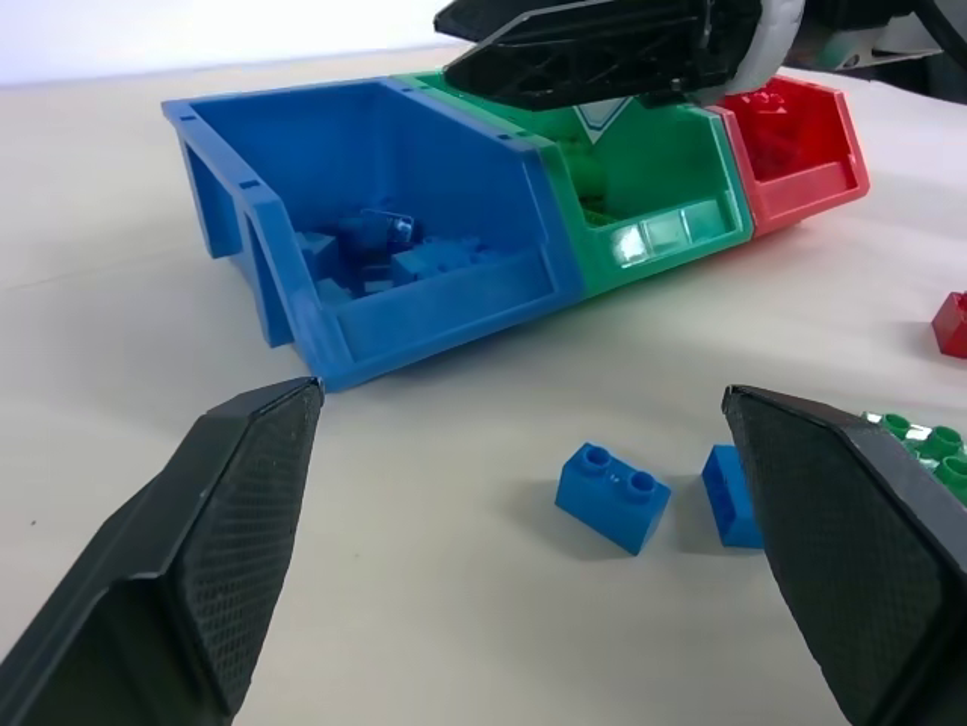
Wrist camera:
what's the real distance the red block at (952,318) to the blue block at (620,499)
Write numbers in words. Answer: Nine inches
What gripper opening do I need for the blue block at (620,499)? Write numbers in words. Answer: One inch
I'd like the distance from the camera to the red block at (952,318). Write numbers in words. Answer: Eleven inches
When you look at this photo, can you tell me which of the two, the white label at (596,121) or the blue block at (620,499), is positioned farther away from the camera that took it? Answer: The white label
